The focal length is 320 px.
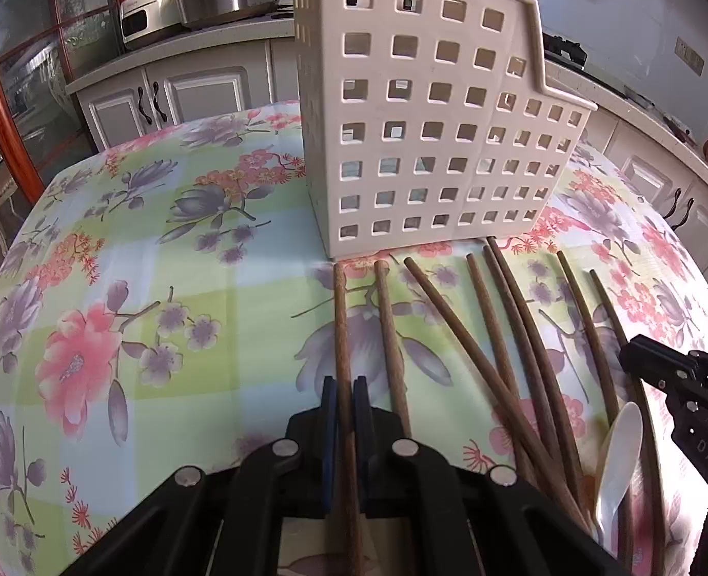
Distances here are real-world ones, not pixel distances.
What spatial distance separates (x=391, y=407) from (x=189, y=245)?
0.497ft

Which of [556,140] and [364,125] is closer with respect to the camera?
[364,125]

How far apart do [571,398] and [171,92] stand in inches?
37.23

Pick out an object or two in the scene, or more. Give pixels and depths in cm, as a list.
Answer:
- white plastic basket (439, 141): 12.2 cm
- flowery tablecloth (142, 280): 16.2 cm

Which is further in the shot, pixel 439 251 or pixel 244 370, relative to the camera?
pixel 439 251

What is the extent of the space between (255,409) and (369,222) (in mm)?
101

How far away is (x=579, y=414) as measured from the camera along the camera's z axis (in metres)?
0.123

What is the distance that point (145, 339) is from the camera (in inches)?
5.45

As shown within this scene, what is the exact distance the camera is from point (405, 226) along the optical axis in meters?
0.164

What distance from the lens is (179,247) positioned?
179mm

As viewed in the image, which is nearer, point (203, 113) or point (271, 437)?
point (271, 437)

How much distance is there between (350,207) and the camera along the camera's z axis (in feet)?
0.471

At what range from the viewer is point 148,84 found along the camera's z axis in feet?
1.907

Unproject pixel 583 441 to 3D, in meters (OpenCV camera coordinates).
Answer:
(0.116, 0.074, 0.114)

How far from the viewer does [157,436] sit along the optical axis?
11.0 cm

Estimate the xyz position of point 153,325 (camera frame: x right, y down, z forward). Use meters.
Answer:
(-0.107, 0.019, 0.144)

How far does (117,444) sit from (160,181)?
0.213 m

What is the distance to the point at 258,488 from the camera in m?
0.057
